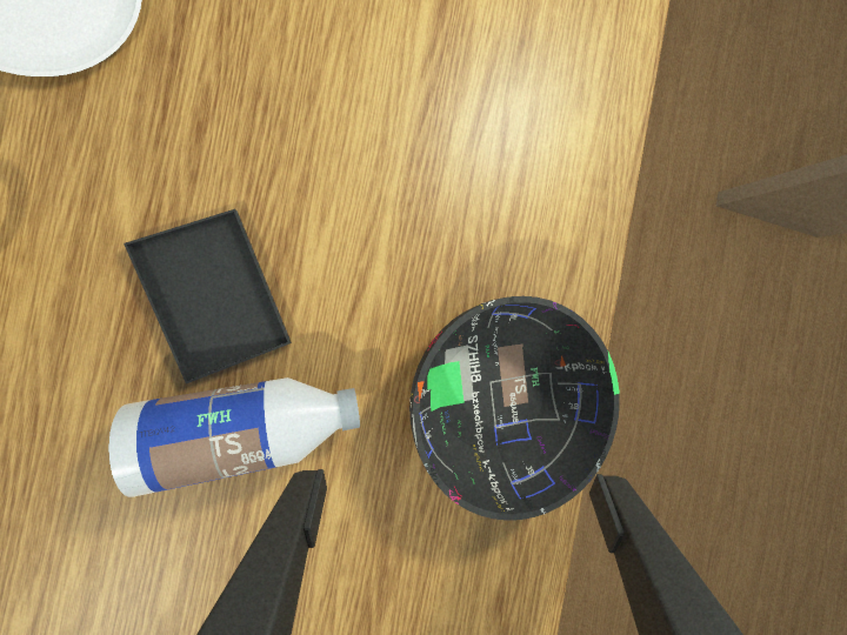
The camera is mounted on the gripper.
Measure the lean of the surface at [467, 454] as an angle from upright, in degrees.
50 deg
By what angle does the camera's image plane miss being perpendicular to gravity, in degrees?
14 deg
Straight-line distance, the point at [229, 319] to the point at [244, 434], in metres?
0.097m
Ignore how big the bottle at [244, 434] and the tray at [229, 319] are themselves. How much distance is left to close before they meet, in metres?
0.010m
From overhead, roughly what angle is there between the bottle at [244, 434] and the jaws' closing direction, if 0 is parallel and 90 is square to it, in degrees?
9 deg
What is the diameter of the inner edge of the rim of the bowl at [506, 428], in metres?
0.160m
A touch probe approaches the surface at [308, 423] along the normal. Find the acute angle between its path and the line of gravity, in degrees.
31 deg
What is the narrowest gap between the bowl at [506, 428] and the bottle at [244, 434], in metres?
0.037m
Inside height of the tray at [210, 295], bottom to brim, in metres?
0.009m
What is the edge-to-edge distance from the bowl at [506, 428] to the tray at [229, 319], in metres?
0.100m
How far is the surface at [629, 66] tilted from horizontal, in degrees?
0 deg
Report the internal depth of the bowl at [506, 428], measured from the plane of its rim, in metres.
0.057m
